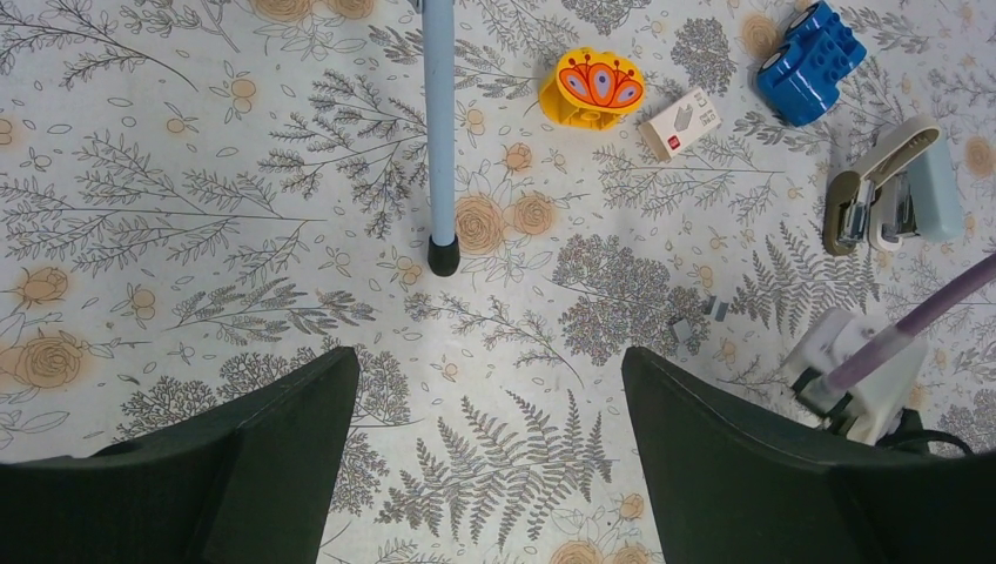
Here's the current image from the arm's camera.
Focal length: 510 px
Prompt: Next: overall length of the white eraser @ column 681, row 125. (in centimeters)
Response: 6 cm.

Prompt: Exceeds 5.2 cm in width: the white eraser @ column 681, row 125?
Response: No.

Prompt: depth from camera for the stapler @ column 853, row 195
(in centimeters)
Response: 40 cm.

